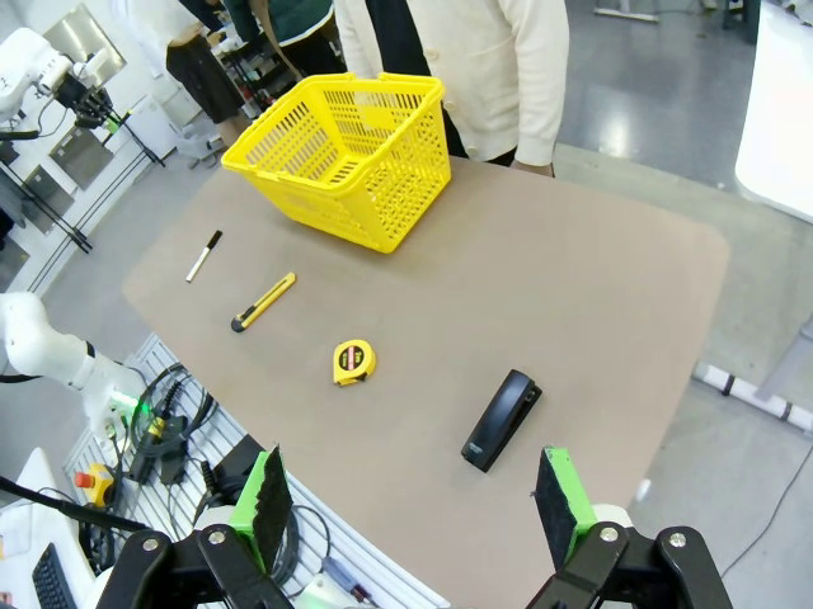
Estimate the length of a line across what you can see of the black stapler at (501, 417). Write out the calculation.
Actual size ≈ 11.5 cm
Edge pixels: (470, 463), (529, 378)
Apparent size = √((529 - 470)² + (463 - 378)²) = 103 px
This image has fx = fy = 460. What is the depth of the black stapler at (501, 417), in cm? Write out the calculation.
Depth = focal length · actual size / apparent size = 460 · 11.5 / 103 = 51.4 cm
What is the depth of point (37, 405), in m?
2.605
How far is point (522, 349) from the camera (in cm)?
57.0
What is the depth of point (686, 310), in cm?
51.0
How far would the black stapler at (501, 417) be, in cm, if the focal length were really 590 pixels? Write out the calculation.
Depth = focal length · actual size / apparent size = 590 · 11.5 / 103 = 65.9 cm
